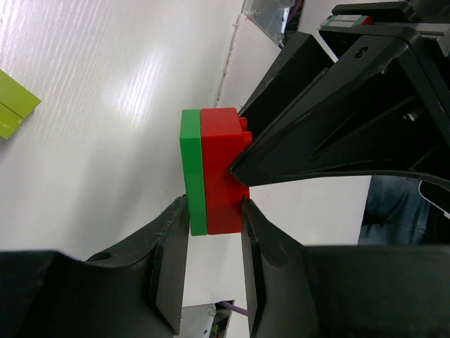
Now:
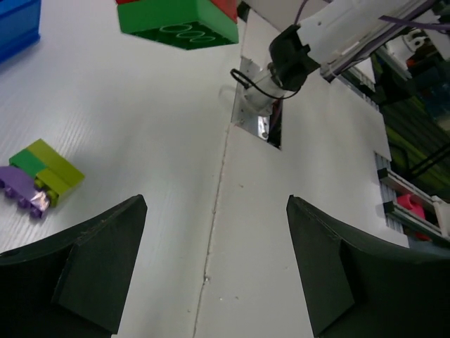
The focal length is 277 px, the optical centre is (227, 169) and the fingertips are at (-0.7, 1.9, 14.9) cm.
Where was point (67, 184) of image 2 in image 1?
[18, 116]
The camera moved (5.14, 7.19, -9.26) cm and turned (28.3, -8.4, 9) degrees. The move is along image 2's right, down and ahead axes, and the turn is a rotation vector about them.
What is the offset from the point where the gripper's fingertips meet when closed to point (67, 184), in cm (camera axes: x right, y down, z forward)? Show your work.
Same point in image 1: (18, 116)
Lens distortion: small
Corrected for the turn = (18, 116) rotated by (-28.3, 8.4, -9) degrees = (72, 284)
Disparity in y = 284 - 184 = 100 px
Pixels from centre = 284 - 169 = 115 px
Depth = (focal length * move down - pixels from centre * move ahead) / disparity = (277 * 7.19 - 115 * (-9.26)) / 100 = (1991.63 - (-1064.9)) / 100 = 3056.53 / 100 = 30.6 cm
Right of the camera ≈ -18.0 cm
Down from the camera ≈ 1.6 cm
From the fingertips = (right, down, depth) - fingertips = (-18.0, 1.6, 30.6) - (-0.7, 1.9, 14.9) = (-17.3, -0.3, 15.7) cm
Would closing now pinch that exact spot? no
